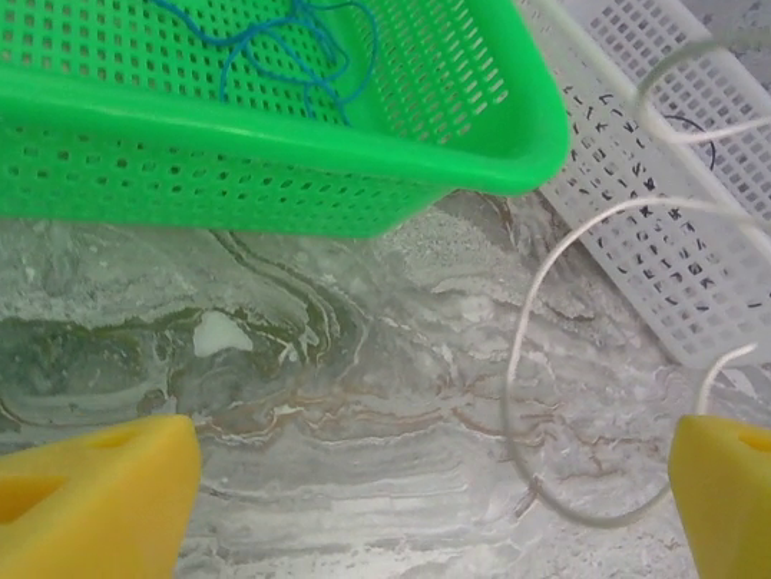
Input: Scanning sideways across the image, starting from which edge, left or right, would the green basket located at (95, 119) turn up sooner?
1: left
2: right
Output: 1
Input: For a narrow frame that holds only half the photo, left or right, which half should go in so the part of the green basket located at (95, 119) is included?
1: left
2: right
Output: 1
